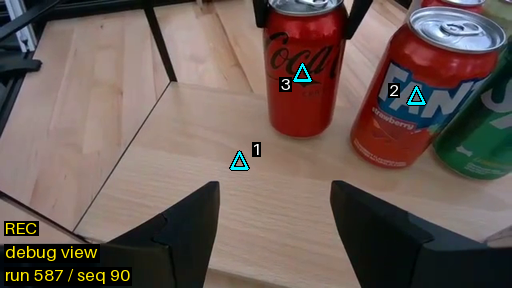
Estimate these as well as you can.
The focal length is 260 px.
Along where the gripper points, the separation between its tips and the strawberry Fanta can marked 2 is 7.7 centimetres.
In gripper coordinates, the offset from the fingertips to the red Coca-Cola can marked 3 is 2.6 centimetres right, 3.9 centimetres up and 10.9 centimetres forward.
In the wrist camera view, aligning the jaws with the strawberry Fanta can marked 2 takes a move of 9.7 centimetres right and 2.7 centimetres up.
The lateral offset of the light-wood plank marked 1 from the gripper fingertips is 2.5 centimetres left.
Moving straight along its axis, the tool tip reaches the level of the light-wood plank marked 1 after 13.3 centimetres.
